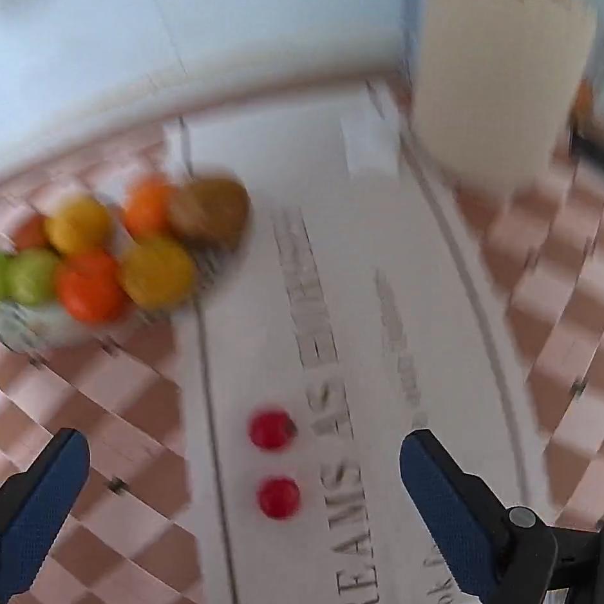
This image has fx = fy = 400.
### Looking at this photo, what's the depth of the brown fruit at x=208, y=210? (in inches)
Approximately 10.9 in

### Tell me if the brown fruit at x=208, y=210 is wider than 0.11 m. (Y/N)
N

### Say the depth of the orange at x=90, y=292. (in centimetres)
Approximately 30.2 cm

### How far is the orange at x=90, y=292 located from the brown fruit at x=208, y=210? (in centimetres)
Approximately 11.5 cm

